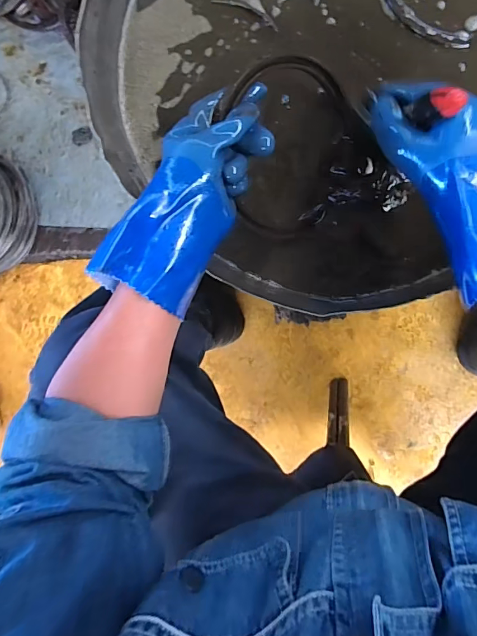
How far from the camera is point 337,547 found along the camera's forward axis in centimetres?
27.9

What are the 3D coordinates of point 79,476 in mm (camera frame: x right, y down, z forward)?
(-103, 101, 326)

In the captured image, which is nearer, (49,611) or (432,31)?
(49,611)

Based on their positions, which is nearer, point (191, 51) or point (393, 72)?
point (393, 72)

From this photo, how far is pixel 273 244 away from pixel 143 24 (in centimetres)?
32.1

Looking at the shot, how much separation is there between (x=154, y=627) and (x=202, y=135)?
324 millimetres

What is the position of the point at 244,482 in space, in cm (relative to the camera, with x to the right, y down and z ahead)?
(1.1, 16.8, 49.0)

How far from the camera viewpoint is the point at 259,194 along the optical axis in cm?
48.7

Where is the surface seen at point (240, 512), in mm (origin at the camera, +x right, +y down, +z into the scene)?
(7, 194, 487)

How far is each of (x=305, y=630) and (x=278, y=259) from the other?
37.7 centimetres

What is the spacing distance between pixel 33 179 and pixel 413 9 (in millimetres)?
750

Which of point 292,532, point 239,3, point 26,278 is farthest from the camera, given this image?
point 26,278

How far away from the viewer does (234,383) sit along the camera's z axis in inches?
34.11

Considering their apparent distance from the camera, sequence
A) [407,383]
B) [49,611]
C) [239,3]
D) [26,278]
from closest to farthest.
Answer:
1. [49,611]
2. [239,3]
3. [407,383]
4. [26,278]

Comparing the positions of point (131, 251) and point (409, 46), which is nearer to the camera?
point (131, 251)

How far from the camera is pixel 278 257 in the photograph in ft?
1.750

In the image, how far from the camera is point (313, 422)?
842 millimetres

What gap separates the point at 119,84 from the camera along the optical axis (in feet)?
1.623

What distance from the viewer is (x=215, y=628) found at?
0.886 ft

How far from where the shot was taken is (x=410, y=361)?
30.36 inches

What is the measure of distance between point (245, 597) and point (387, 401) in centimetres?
58.6

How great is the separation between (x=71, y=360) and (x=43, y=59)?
2.554ft

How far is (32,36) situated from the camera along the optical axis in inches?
32.75
